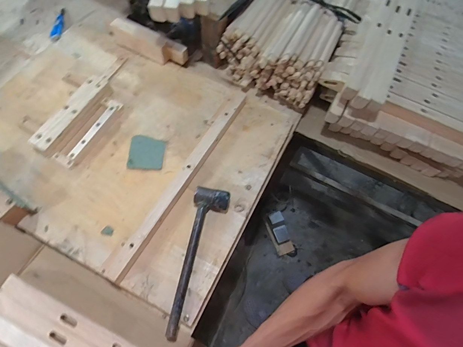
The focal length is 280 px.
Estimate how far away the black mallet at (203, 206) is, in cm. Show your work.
Endpoints: (207, 187), (176, 339)
True size ≈ 35.1 cm
Size in pixels = √((207 - 176)² + (339 - 187)²) = 155 px
Distance from the camera = focal length × true size / size in pixels = 280 × 35.1 / 155 = 63.4 cm
